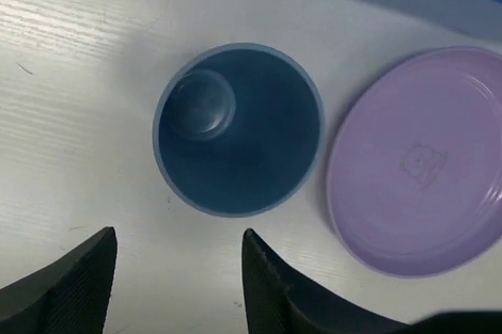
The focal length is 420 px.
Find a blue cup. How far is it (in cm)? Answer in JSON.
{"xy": [238, 131], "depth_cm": 32.4}
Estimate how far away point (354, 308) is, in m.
0.08
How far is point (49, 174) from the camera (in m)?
0.33
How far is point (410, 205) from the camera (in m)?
0.38
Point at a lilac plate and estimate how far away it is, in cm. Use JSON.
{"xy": [434, 173], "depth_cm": 37.0}
